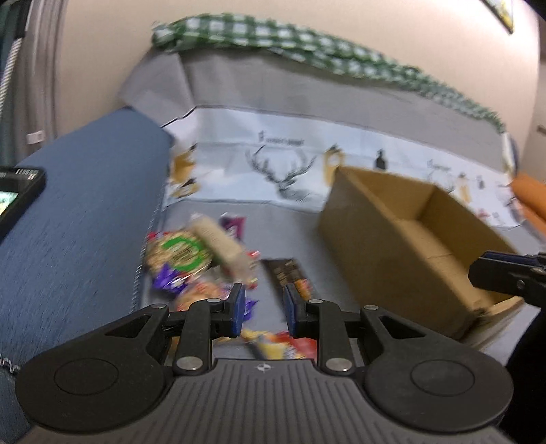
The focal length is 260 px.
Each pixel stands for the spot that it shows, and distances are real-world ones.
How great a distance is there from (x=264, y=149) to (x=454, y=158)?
77.2cm

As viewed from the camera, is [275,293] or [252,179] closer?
[275,293]

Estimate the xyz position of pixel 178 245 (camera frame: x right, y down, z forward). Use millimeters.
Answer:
(-117, 22, 327)

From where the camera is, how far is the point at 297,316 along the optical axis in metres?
0.105

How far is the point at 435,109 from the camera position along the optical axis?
715 mm

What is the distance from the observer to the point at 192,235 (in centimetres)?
34.6

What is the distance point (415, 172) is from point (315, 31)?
56.0 cm

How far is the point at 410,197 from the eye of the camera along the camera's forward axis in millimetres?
496

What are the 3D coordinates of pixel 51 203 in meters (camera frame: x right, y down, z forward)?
(-0.164, -0.019, 0.141)

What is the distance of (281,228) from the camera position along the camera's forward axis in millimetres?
459

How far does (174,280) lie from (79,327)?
155 millimetres

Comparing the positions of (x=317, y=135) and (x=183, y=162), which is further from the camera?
(x=317, y=135)

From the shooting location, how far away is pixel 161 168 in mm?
410

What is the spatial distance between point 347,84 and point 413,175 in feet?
1.231

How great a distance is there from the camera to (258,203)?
0.507 m

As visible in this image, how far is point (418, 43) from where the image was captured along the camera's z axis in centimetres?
67.4

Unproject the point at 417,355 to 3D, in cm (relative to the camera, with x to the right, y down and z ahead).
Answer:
(4.1, 3.4, 5.4)

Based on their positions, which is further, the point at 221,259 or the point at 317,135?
the point at 317,135

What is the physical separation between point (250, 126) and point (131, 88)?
31.4 centimetres

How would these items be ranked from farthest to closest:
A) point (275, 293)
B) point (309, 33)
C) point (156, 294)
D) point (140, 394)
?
point (309, 33)
point (275, 293)
point (156, 294)
point (140, 394)

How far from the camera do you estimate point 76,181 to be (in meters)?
0.179

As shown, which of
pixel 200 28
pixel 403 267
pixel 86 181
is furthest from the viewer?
pixel 200 28

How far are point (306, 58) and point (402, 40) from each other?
51.2 centimetres
